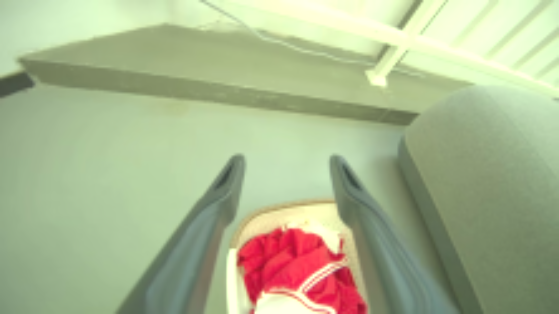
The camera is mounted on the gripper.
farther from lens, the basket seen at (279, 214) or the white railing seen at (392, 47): The white railing
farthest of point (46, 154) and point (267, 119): Point (267, 119)
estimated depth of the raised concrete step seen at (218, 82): 55.0cm
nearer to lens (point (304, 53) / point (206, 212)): Point (206, 212)
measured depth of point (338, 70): 75.6cm
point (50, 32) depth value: 43.8cm
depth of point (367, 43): 84.7cm
